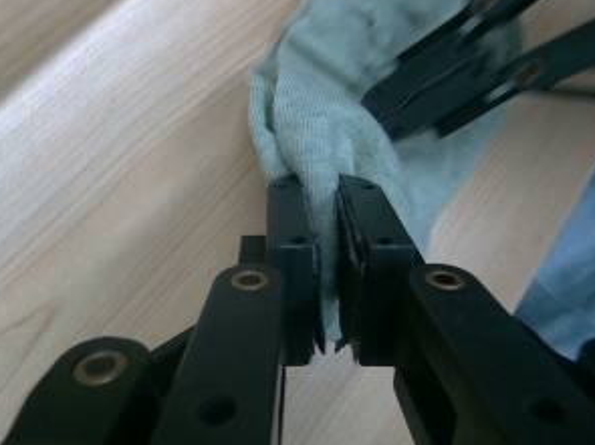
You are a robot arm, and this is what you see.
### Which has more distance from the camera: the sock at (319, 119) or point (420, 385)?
Given point (420, 385) and the sock at (319, 119), the farther one from the lens is the sock at (319, 119).

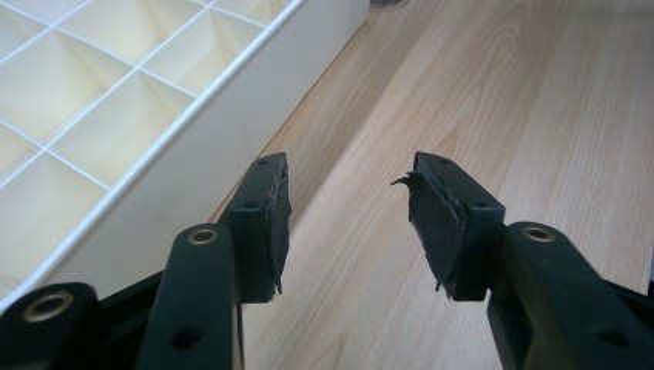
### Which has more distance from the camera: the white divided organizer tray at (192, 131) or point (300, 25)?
Given point (300, 25) and the white divided organizer tray at (192, 131), the farther one from the lens is point (300, 25).

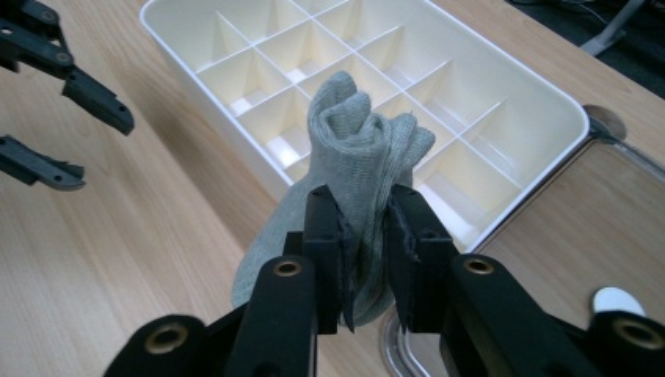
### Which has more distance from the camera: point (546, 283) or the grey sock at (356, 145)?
Given the grey sock at (356, 145) and point (546, 283), the farther one from the lens is point (546, 283).

